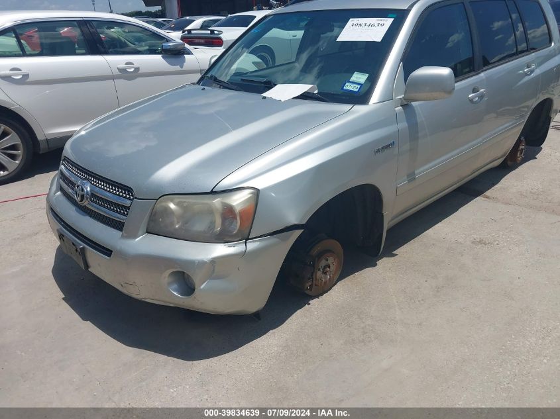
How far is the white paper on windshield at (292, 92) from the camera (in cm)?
325.0
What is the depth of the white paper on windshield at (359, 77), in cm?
314.6
